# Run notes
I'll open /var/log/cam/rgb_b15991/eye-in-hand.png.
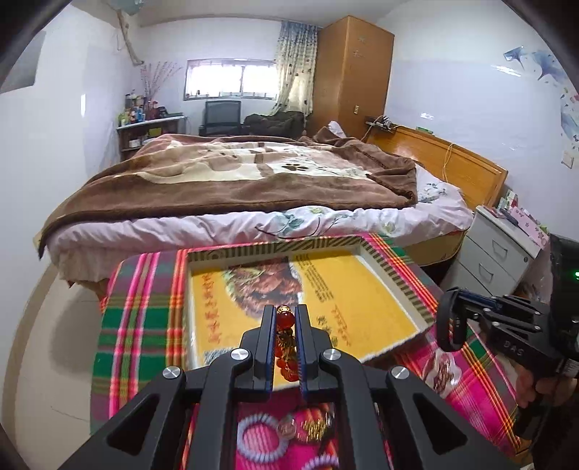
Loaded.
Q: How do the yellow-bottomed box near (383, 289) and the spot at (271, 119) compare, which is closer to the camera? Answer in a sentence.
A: That would be the yellow-bottomed box near (383, 289).
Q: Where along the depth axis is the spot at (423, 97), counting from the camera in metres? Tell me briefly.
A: Looks like 1.31 m.
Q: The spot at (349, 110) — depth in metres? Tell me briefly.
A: Looks like 1.79 m.
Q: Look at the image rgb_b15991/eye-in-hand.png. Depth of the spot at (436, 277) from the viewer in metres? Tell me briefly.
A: 1.03 m or so.
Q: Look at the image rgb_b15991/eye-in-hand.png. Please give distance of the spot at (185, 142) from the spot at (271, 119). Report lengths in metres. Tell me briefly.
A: approx 1.18 m
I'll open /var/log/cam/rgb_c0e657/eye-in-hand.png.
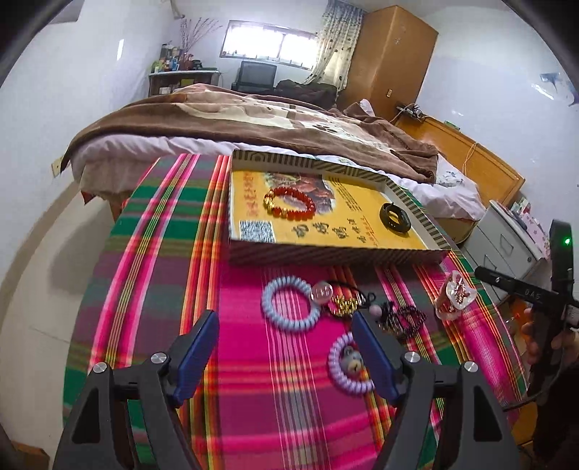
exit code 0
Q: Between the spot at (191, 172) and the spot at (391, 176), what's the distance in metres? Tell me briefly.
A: About 0.70 m, straight-line.
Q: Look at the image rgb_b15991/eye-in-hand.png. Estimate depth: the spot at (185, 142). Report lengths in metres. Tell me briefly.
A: Around 1.38 m.
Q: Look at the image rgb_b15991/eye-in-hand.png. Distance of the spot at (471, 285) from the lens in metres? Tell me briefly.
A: 0.82 m or so.
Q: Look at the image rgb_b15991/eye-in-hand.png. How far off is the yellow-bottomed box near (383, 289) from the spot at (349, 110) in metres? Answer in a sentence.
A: The distance is about 2.09 m.
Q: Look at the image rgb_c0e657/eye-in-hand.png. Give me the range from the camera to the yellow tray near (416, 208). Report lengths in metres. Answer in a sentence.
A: The camera is 0.36 m from the yellow tray near (416, 208).
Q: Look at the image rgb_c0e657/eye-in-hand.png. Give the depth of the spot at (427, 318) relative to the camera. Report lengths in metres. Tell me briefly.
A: Maybe 0.22 m.
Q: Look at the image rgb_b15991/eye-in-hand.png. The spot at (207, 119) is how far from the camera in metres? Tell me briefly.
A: Around 2.11 m.
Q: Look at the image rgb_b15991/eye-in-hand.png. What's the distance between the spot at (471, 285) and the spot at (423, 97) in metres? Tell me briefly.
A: Looks like 1.62 m.
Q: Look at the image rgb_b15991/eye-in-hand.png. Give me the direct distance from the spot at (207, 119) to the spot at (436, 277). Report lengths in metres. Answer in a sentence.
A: I get 2.65 m.
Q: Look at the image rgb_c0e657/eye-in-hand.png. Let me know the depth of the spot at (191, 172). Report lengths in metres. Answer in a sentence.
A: The camera is 0.33 m from the spot at (191, 172).
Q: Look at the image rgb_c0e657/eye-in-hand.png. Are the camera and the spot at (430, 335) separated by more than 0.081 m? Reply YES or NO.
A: YES.
